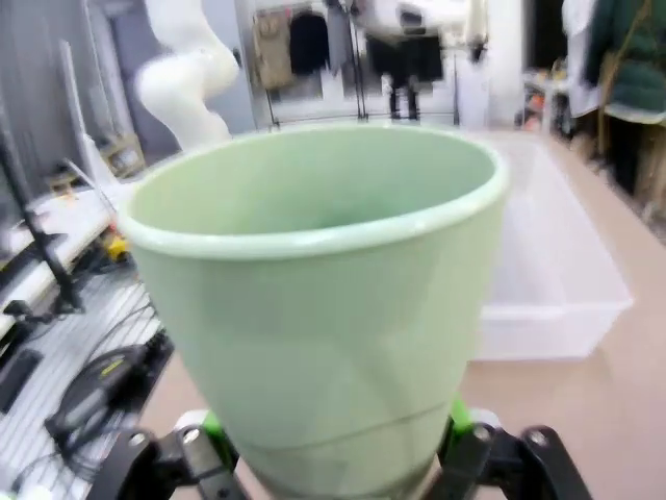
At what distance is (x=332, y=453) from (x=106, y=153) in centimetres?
315.3

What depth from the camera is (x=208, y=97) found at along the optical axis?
0.689m

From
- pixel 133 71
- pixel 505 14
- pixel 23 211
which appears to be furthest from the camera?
pixel 133 71

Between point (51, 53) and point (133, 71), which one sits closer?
point (51, 53)

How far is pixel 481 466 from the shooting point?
7.9 centimetres

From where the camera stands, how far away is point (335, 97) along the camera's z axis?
3.626 m

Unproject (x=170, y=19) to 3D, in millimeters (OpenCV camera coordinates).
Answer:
(-310, -459, 556)

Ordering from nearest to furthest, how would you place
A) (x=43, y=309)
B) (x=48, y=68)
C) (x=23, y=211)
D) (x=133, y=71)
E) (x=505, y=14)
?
(x=23, y=211)
(x=43, y=309)
(x=48, y=68)
(x=505, y=14)
(x=133, y=71)

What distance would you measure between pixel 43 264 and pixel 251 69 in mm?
3260

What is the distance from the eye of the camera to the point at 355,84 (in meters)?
3.523

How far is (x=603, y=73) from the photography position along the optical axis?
1308 millimetres

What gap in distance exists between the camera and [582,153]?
1837 millimetres

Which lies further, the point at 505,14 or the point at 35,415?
the point at 505,14

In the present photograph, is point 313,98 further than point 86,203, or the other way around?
point 313,98

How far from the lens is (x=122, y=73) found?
3.530 m

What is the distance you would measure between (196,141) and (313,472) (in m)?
0.733

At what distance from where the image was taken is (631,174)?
1383 millimetres

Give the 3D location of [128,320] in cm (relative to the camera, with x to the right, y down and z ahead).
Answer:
(-37.3, 9.9, 60.9)

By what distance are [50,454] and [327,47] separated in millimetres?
3718

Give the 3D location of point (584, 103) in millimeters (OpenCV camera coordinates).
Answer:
(1338, -870, 1603)

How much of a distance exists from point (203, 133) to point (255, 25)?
3.228m

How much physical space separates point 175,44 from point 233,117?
321.7 cm

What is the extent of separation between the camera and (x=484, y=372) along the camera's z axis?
0.284m
